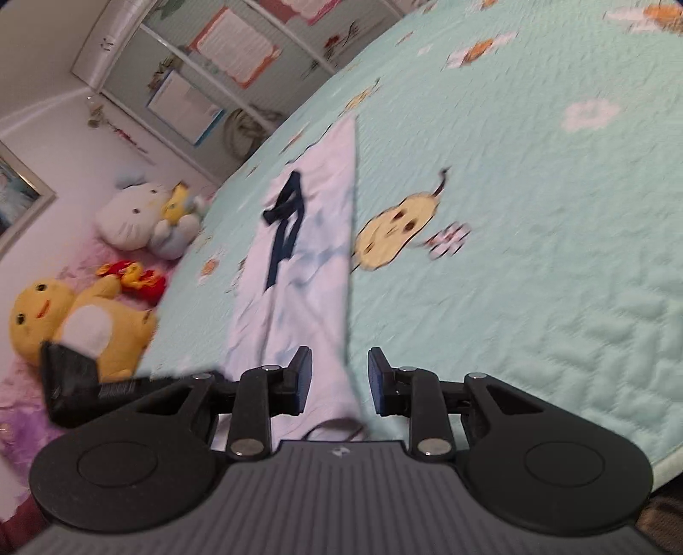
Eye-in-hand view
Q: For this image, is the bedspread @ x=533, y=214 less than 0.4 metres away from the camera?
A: yes
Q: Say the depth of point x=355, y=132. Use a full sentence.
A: The depth of point x=355, y=132 is 0.516 metres.
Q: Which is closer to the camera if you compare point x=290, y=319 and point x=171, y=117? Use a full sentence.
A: Depth-wise, of point x=290, y=319 and point x=171, y=117, the nearer is point x=290, y=319.
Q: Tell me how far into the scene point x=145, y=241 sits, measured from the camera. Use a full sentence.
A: The distance between the lens and point x=145, y=241 is 1.336 metres.
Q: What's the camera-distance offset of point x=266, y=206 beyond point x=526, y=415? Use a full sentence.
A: Behind point x=526, y=415, at a greater camera distance, sits point x=266, y=206, by 0.599 metres.
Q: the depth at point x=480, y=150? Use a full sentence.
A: The distance between the lens and point x=480, y=150 is 0.243 metres.
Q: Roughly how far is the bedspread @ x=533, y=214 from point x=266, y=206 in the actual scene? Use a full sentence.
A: A straight line from the bedspread @ x=533, y=214 to point x=266, y=206 would be 0.582 metres long.
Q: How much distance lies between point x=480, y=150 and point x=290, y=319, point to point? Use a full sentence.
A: Measured point to point, point x=480, y=150 and point x=290, y=319 are 0.233 metres apart.
